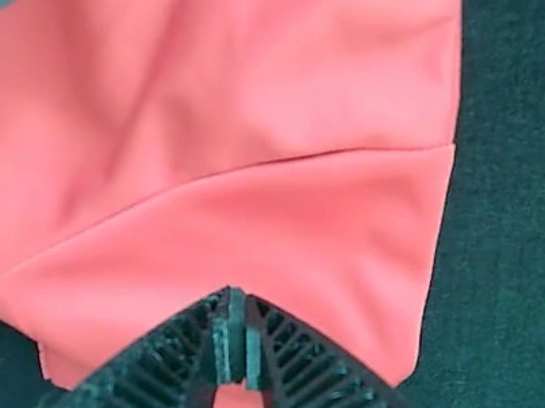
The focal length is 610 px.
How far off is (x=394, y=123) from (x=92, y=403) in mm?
121

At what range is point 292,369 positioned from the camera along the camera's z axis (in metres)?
0.105

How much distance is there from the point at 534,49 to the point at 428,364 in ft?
0.364

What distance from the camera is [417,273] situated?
0.645 ft

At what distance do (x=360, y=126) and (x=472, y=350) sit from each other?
0.095 meters

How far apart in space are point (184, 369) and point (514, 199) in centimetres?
14.0

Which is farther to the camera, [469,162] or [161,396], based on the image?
[469,162]

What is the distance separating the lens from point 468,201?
0.203 m

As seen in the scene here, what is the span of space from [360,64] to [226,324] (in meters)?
0.094

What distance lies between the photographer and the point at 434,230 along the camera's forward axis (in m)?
0.195

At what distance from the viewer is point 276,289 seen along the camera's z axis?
7.45 inches

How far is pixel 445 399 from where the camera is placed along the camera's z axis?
0.223m

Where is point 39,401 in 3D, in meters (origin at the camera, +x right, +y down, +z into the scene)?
(-0.083, 0.071, 0.218)

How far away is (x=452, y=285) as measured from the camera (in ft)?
0.692

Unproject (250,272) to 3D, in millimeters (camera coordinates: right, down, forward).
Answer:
(-7, 21, 188)

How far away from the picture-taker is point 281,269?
189 mm

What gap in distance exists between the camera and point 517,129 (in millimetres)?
197

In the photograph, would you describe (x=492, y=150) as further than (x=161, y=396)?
Yes

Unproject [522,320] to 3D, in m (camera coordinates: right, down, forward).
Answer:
(0.087, 0.041, 0.215)

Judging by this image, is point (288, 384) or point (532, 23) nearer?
point (288, 384)

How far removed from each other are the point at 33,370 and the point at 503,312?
0.543 feet
